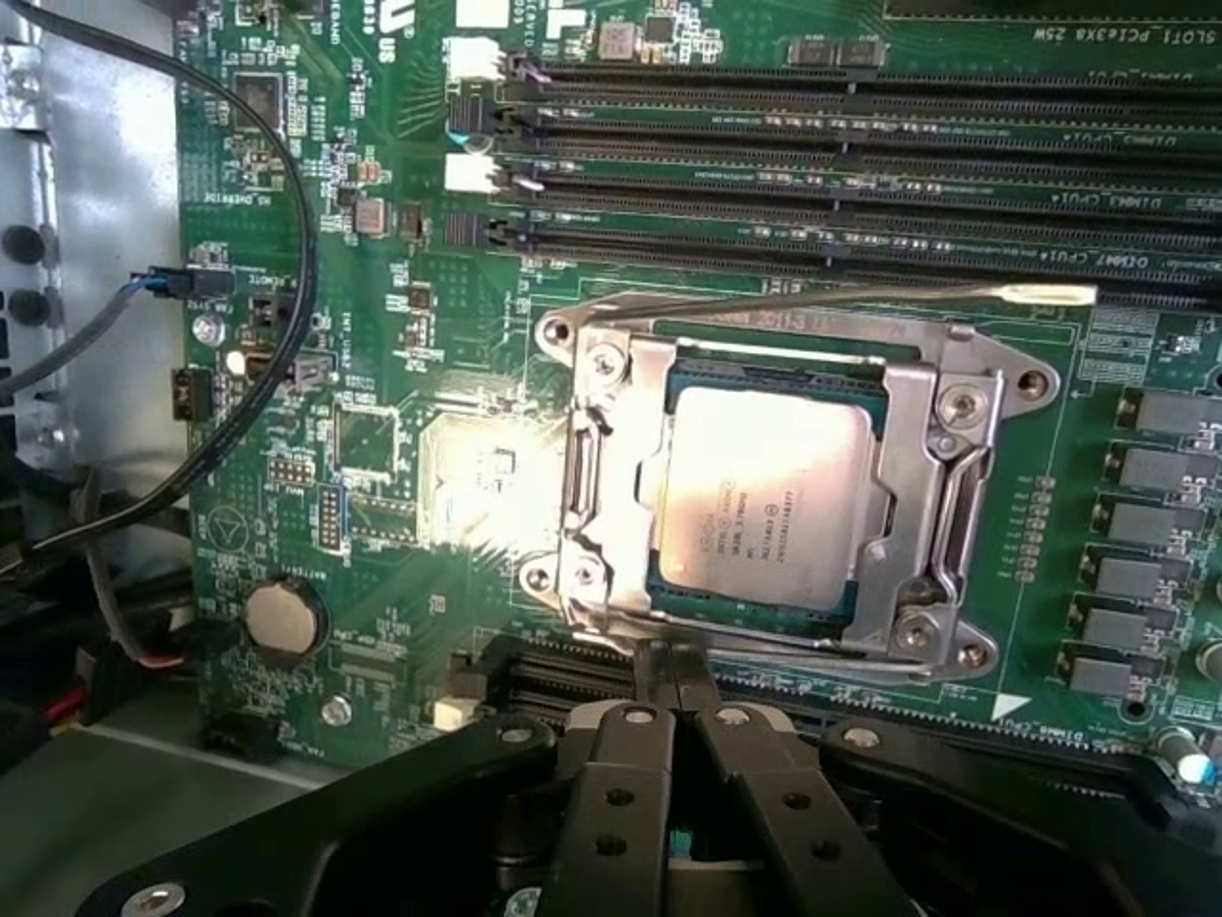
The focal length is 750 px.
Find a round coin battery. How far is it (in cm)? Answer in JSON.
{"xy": [289, 616], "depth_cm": 18.7}
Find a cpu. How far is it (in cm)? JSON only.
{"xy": [764, 509], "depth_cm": 15.1}
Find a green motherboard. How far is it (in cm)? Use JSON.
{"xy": [361, 438], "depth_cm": 17.8}
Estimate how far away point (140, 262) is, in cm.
19.8
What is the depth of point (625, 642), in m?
0.170
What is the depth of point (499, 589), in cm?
17.7
